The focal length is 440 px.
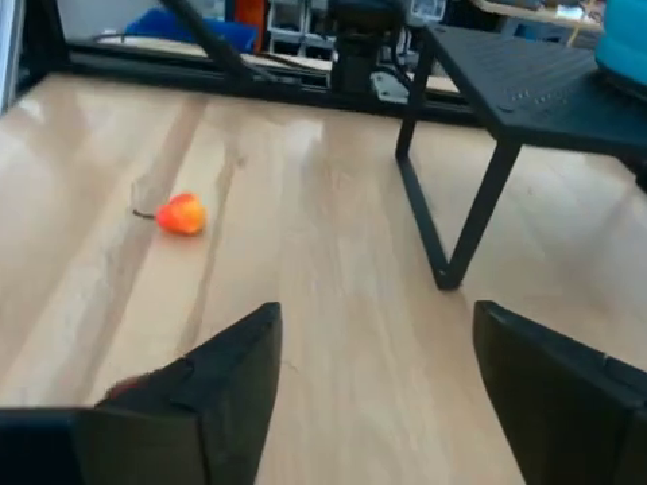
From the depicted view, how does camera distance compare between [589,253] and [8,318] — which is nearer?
[8,318]

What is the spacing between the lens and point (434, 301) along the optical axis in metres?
0.336

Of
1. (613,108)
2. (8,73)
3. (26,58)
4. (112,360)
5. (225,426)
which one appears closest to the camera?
(225,426)

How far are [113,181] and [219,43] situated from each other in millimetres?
247

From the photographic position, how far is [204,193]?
0.409 meters

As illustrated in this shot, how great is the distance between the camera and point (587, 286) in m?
0.376

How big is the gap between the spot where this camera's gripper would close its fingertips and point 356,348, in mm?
189

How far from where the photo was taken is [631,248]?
0.433m

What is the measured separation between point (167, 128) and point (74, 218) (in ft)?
0.586

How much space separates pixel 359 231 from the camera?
0.394 meters

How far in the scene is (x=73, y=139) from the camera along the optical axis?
0.454 m

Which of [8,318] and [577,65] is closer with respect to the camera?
[8,318]

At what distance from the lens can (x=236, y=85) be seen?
0.579m

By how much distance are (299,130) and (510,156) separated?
320 mm

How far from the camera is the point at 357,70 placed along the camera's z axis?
1.830 ft

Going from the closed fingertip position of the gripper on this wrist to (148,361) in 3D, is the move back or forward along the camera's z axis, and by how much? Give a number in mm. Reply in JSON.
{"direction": "forward", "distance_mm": 155}

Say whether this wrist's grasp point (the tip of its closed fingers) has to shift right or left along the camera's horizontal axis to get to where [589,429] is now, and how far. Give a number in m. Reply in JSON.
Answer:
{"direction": "right", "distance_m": 0.026}

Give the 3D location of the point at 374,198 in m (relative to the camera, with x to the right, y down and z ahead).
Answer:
(0.051, -0.044, 0.437)

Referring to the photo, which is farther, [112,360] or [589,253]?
[589,253]

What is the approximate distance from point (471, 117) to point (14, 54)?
57.2 cm

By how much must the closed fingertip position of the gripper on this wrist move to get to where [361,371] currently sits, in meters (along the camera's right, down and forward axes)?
(0.011, 0.062, 0.168)

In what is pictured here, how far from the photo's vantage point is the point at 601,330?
1.094 ft

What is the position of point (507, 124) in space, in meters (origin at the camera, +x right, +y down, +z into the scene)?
(0.107, -0.069, 0.251)

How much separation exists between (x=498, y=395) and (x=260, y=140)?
0.453 m

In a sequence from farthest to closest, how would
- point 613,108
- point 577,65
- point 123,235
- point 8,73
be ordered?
point 8,73, point 577,65, point 123,235, point 613,108

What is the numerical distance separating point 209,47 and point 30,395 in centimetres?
45.1

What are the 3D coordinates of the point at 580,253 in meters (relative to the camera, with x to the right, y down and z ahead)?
(0.249, 0.011, 0.414)
